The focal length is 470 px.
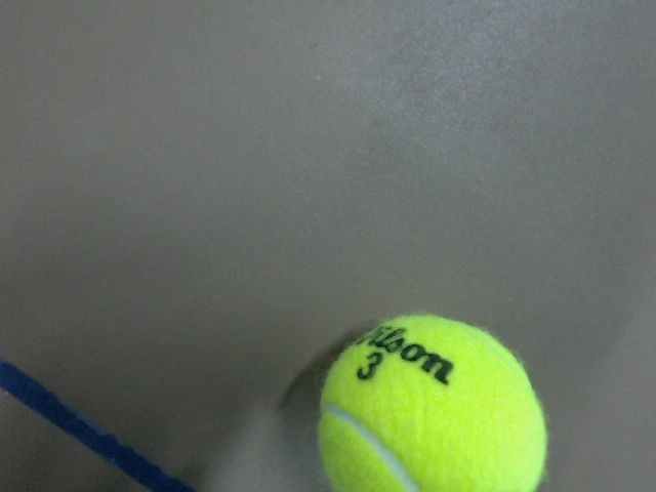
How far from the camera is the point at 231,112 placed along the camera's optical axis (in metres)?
0.17

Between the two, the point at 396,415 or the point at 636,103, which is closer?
the point at 396,415

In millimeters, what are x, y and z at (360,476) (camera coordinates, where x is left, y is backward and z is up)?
(-8, -126, -62)

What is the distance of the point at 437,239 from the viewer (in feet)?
0.59

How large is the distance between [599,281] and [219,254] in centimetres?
14.7

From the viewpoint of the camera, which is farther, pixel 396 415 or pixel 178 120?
pixel 178 120

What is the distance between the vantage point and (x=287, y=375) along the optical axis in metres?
0.18

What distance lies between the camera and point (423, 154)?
17.9 centimetres

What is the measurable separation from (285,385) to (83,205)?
0.10m

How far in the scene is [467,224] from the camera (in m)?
0.18

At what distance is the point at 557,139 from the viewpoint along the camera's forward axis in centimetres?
18.1

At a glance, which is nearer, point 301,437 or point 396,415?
point 396,415

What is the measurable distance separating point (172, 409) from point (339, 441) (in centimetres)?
8.0

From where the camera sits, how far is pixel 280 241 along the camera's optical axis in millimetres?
179

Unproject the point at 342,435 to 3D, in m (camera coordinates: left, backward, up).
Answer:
(-0.004, -0.132, -0.053)

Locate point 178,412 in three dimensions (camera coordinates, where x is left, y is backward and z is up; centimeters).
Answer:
(5.7, -18.1, -6.4)

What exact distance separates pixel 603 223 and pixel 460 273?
5.9 centimetres

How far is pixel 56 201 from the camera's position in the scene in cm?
17.4

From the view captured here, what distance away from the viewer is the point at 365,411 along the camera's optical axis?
12.9 cm

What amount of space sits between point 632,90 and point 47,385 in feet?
0.82

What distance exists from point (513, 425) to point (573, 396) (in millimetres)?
79
